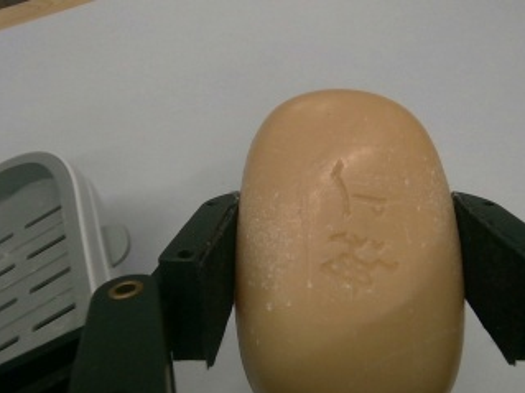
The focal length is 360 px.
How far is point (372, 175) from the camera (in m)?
0.08
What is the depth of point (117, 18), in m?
0.30
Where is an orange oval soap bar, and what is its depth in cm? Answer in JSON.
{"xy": [349, 278], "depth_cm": 7.4}
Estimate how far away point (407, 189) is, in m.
0.08
